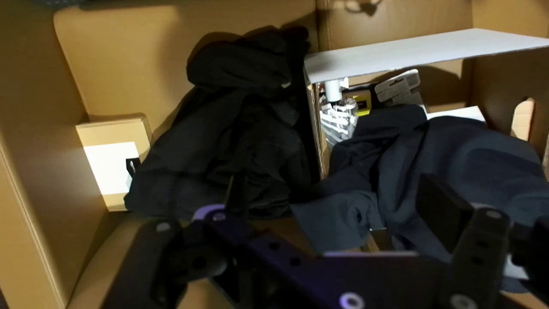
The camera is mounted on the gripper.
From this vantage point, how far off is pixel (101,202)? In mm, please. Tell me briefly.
Pixel (101,202) sits about 742 millimetres away.

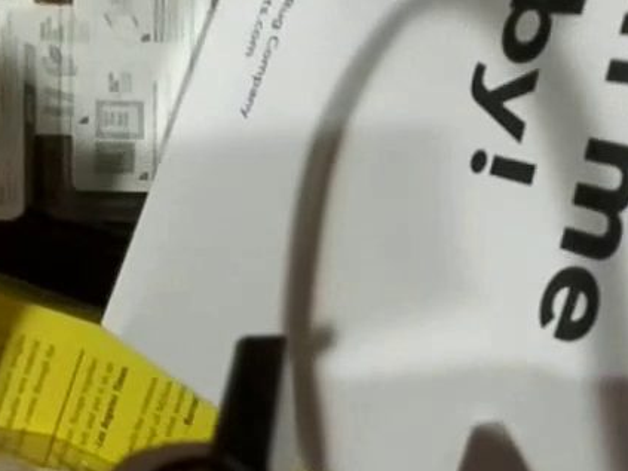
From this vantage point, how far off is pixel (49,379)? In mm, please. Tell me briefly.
Pixel (49,379) sits about 362 millimetres away.

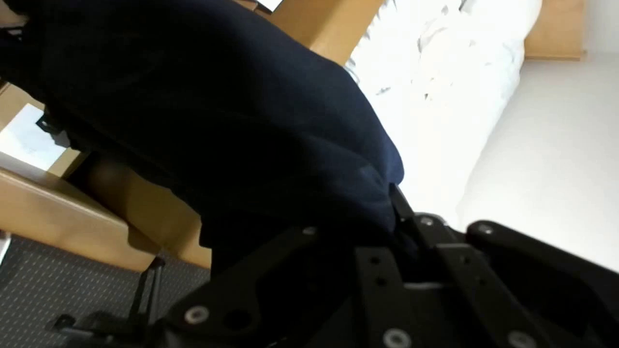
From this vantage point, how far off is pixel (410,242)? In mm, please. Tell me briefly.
Pixel (410,242) sits about 129 millimetres away.

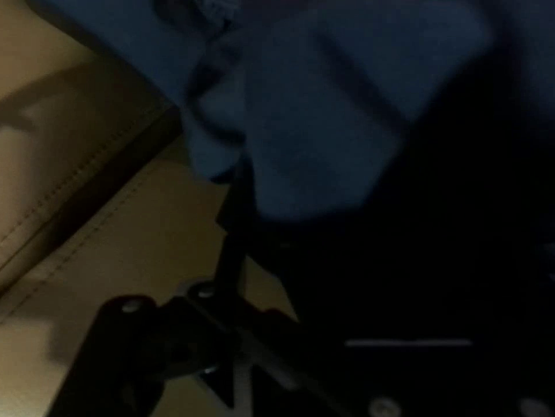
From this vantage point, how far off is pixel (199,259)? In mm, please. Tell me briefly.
Pixel (199,259) sits about 190 millimetres away.

